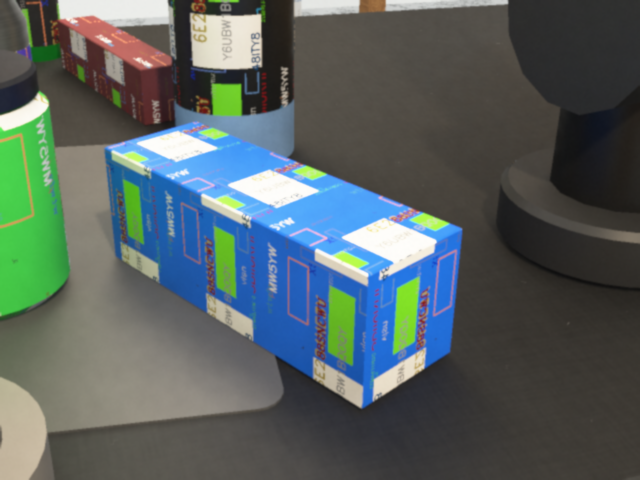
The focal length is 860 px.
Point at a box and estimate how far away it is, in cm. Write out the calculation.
Location: (119, 67)
Opposite edges: (100, 92), (137, 39)
Span in the image = sqrt((137 - 100)**2 + (92 - 39)**2) = 65 px
Physical span ~ 5.8 cm
Depth = focal length * physical span / span in the image = 860 * 5.8 / 65 = 76.7 cm
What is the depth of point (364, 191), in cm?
41.8
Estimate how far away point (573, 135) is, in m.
0.485
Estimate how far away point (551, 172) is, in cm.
51.6
